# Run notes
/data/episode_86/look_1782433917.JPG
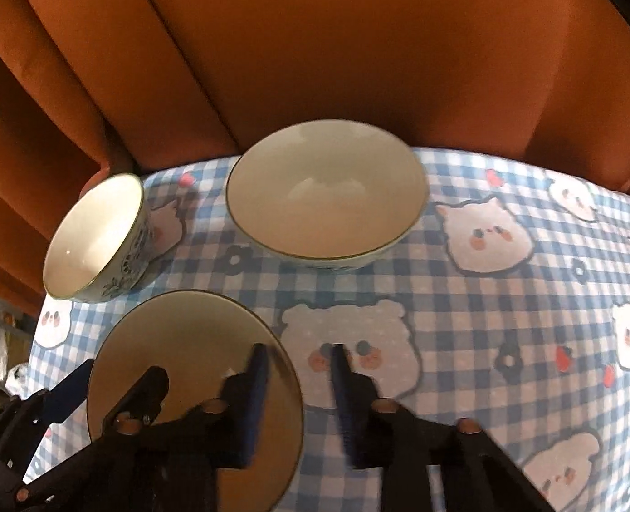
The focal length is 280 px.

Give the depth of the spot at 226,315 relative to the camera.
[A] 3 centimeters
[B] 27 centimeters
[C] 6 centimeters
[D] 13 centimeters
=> [D]
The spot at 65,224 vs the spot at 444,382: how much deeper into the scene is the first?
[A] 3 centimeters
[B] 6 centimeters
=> [A]
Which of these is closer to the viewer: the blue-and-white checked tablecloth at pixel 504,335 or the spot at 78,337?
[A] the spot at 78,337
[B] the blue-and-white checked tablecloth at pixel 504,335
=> [B]
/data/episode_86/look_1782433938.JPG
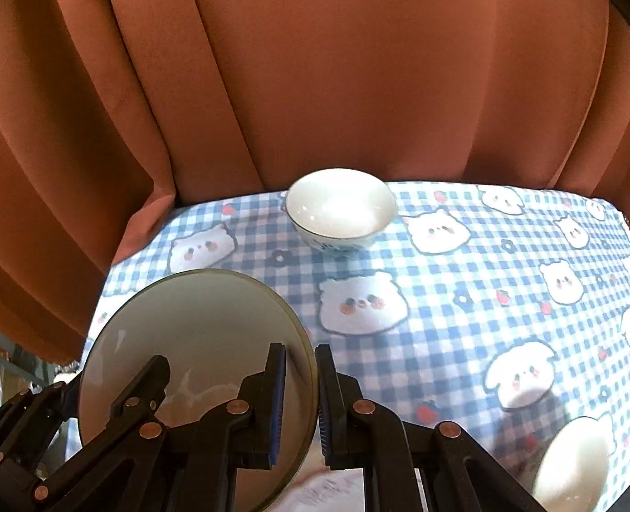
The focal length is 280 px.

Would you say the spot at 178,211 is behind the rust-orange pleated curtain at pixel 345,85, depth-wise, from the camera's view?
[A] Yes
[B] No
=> [A]
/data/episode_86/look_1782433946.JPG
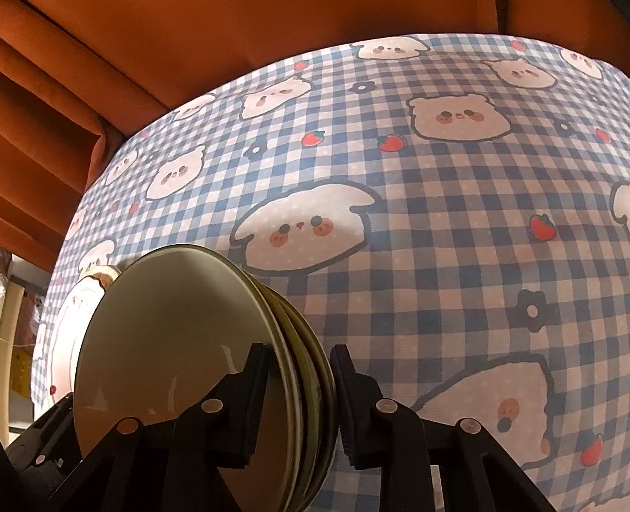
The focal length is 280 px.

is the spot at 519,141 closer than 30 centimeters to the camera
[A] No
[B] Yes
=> [B]
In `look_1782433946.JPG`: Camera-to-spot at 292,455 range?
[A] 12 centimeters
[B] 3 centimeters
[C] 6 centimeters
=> [C]
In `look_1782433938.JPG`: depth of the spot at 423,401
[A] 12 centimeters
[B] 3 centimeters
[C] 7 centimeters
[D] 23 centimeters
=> [D]
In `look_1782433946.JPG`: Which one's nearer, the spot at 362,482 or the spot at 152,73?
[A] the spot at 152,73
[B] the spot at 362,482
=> [B]
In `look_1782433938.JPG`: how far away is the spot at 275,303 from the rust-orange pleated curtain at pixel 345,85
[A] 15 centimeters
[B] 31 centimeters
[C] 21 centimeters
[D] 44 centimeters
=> [B]
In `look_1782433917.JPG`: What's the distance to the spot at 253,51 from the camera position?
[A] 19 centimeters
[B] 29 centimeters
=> [A]
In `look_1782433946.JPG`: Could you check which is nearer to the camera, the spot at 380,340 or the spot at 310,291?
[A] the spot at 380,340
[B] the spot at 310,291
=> [A]
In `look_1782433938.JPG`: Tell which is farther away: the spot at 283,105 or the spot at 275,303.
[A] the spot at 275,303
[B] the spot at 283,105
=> [B]
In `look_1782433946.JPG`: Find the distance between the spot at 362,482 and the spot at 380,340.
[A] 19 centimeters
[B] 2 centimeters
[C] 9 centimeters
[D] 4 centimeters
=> [C]
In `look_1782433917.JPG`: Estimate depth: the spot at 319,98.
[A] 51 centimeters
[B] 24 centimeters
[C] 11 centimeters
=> [B]
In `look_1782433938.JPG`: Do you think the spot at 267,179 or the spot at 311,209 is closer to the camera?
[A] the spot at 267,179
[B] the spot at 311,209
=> [B]
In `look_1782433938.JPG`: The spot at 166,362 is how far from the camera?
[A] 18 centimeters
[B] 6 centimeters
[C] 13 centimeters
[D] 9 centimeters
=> [C]
